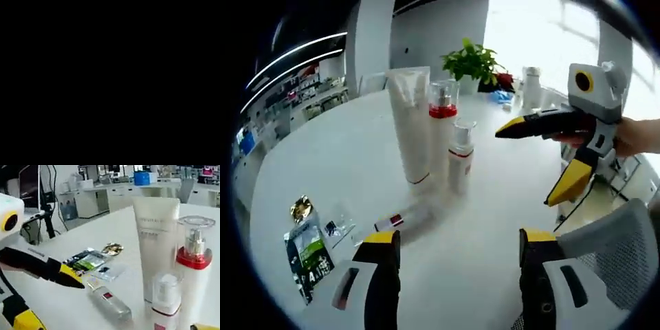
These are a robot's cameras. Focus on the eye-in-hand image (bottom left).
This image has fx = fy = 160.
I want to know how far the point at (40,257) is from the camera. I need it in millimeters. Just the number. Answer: 211
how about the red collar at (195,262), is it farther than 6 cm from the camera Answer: yes
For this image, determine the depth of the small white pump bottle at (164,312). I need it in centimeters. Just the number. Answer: 15.0
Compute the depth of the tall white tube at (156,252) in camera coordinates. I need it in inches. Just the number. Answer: 7.6
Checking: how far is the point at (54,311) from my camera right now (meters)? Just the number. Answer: 0.287
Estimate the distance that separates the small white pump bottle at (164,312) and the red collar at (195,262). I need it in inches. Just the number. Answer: 2.4
